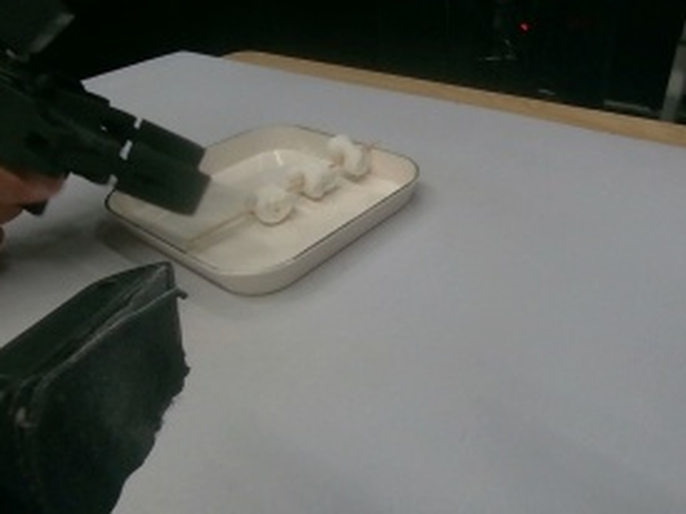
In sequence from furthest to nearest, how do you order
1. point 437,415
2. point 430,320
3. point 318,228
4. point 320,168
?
point 320,168
point 318,228
point 430,320
point 437,415

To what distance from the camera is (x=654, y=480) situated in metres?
0.170

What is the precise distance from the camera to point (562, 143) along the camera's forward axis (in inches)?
15.23

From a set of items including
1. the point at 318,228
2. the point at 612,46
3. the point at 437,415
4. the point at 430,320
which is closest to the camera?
the point at 437,415

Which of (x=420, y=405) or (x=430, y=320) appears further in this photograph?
(x=430, y=320)

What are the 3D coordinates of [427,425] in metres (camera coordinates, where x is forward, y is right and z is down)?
(0.199, 0.032, 0.062)

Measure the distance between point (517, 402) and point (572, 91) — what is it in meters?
1.753

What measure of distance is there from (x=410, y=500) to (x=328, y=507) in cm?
2.7

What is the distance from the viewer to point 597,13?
5.027 feet

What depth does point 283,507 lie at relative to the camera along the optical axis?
0.587ft

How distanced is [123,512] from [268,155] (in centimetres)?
27.2

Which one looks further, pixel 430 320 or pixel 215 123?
pixel 215 123

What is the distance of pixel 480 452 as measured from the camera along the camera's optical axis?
0.613ft

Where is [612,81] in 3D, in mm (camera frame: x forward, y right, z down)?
(1593, 828, -541)

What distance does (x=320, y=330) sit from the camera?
24.7 cm

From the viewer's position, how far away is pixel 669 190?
318 mm

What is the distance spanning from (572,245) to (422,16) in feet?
4.676

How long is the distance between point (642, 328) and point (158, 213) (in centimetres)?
27.9

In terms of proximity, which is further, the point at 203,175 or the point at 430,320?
the point at 203,175

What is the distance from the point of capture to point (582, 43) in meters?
1.608

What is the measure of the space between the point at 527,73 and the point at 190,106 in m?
1.566

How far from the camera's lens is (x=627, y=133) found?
0.436 meters

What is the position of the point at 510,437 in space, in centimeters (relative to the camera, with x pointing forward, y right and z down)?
(19.0, 6.0, 6.5)
